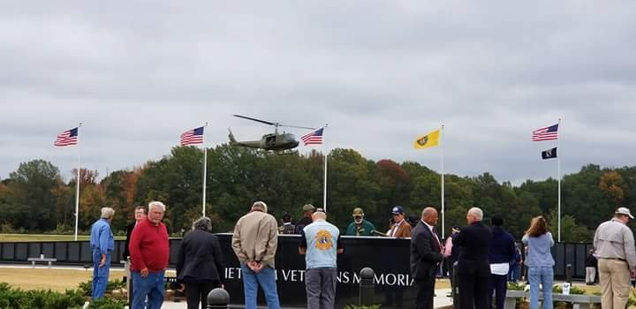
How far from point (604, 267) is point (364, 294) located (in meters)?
3.87

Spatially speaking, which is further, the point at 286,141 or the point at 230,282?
the point at 286,141

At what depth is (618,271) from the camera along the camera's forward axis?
13.1m

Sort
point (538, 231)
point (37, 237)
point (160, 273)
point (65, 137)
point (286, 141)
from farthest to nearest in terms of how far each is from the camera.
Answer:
point (37, 237) → point (286, 141) → point (65, 137) → point (538, 231) → point (160, 273)

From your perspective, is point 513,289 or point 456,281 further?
point 513,289

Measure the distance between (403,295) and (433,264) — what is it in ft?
7.24

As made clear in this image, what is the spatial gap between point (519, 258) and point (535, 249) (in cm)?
884

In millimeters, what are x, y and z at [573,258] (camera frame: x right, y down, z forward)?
(8781, 3564, 30438)

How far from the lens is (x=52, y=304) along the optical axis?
11766 millimetres

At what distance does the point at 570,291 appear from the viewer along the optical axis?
16.0 metres

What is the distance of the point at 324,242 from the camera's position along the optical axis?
40.0 ft

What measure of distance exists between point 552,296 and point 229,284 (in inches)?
219

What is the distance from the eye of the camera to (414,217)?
60.3 feet

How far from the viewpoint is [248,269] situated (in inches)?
476

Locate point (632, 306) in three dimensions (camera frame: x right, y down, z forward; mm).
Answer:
(5768, 2799, 16281)

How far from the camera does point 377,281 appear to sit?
14.5m

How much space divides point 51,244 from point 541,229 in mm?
25632

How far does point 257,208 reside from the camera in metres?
12.1

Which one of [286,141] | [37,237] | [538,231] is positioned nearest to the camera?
[538,231]

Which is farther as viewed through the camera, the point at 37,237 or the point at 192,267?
the point at 37,237

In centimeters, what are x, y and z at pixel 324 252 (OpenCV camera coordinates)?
(9, 135, 1219)

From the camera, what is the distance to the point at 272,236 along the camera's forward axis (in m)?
11.9

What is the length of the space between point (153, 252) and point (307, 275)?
2.26m
